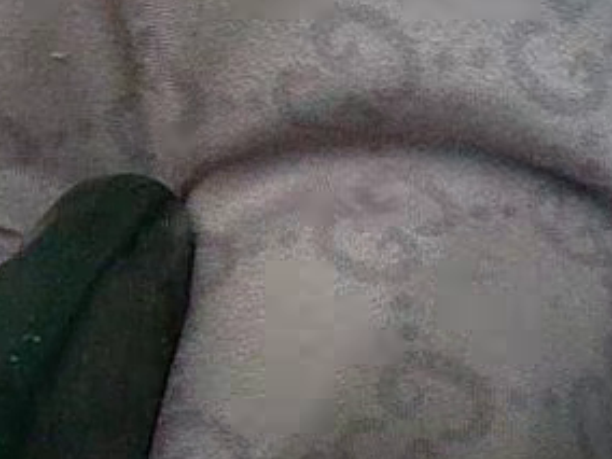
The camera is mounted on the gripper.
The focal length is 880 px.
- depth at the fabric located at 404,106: 0.09 meters
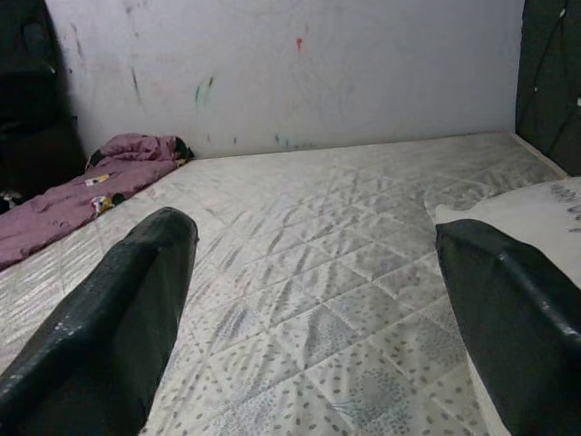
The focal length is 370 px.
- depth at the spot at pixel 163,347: 0.08 meters
